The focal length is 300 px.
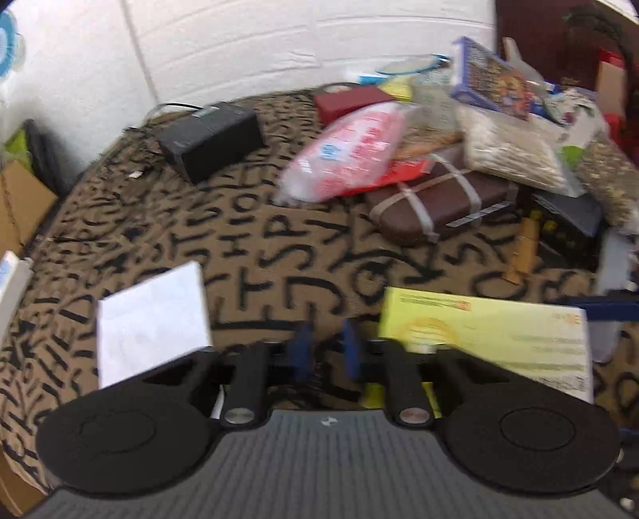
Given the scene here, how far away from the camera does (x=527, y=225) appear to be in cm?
15.8

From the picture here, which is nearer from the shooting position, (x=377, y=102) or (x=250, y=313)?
(x=250, y=313)

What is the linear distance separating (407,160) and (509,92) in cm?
11.1

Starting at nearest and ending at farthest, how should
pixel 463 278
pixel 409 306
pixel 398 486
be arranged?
pixel 398 486, pixel 409 306, pixel 463 278

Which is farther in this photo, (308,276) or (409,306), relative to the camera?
(308,276)

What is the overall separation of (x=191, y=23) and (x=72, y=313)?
1.282 feet

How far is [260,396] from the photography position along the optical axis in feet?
0.22

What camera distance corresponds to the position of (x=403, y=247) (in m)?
0.17

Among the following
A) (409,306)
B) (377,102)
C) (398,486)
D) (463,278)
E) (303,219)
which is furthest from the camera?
(377,102)

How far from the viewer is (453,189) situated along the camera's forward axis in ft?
0.53

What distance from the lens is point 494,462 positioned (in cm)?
4.2

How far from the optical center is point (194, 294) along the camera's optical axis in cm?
17.2

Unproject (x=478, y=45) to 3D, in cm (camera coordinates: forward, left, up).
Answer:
(15.6, -11.2, 16.1)

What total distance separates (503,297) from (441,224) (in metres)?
0.05

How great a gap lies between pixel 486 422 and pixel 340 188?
0.512 ft

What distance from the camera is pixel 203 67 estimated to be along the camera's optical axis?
13.48 inches

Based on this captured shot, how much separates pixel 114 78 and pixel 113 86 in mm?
16

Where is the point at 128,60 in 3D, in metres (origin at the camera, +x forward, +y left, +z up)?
(0.313, 0.313, 0.320)

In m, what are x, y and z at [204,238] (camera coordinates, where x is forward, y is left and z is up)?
(0.204, 0.088, 0.018)

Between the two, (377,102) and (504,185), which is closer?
(504,185)

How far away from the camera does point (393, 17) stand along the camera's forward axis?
281mm

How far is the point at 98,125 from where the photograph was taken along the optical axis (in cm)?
39.3

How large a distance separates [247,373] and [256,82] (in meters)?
0.42
